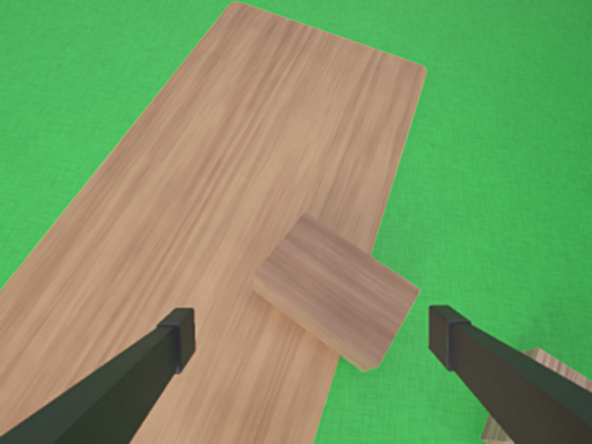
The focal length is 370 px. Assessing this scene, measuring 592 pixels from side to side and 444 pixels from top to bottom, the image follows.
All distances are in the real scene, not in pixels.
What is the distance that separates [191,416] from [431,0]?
0.551m

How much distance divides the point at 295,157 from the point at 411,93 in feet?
0.526

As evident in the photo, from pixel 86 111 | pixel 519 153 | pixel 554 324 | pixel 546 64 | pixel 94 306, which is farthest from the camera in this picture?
pixel 546 64

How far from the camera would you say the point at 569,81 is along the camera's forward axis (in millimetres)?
447

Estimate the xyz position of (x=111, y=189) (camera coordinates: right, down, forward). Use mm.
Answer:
(-157, -28, 315)

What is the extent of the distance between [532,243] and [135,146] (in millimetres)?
372

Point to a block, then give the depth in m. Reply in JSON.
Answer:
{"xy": [335, 291], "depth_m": 0.255}

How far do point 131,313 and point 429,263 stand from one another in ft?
0.794

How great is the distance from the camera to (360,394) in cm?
26.5

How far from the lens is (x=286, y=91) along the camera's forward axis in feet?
1.272

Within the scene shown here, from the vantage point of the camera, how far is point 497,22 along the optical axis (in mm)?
486

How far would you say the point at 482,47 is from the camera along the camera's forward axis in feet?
1.506

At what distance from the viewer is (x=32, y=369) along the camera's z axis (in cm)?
24.9

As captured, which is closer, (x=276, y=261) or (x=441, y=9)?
(x=276, y=261)

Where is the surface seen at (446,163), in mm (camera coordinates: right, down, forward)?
(150, -58, 369)

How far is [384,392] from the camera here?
26.7 cm

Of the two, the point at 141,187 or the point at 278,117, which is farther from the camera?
the point at 278,117

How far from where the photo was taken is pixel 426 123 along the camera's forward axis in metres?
0.391
